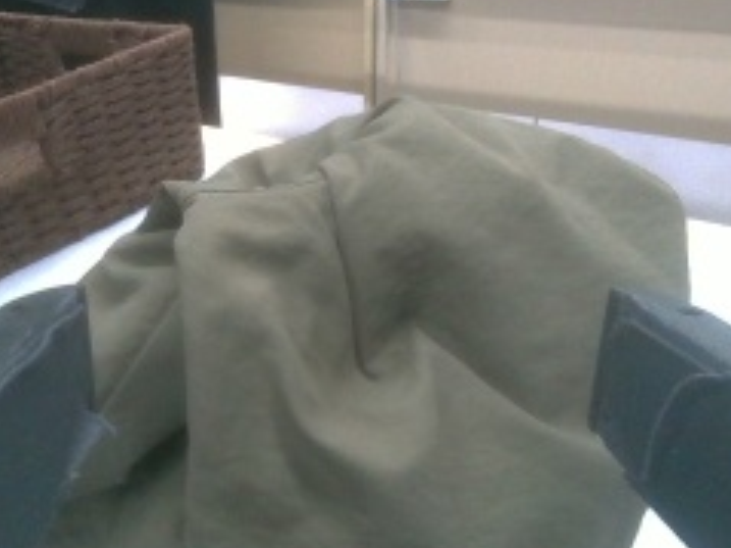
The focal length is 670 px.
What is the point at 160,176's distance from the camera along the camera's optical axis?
1.697 feet

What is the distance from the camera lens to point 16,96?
38.9 centimetres

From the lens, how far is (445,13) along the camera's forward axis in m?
1.727

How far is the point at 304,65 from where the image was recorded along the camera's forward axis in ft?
6.360

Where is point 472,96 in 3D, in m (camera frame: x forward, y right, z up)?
(1.823, 0.279, 0.473)

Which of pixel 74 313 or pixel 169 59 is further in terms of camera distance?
pixel 169 59

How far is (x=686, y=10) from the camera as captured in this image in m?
1.526

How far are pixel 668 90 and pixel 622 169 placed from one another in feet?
5.301

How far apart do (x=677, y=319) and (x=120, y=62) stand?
0.454 meters

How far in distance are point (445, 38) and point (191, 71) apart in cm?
137.0

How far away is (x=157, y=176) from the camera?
51.5 centimetres

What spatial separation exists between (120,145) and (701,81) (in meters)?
1.492

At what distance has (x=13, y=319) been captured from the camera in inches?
3.22

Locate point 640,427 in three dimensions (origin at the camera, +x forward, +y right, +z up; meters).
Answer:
(0.085, 0.033, -0.019)

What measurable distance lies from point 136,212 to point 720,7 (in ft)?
4.756

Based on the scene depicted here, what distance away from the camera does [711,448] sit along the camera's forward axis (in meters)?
0.072

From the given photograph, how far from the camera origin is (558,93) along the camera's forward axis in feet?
5.671

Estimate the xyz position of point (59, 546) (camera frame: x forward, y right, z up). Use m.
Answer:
(0.235, -0.114, -0.102)

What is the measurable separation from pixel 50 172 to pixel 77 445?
0.391 metres
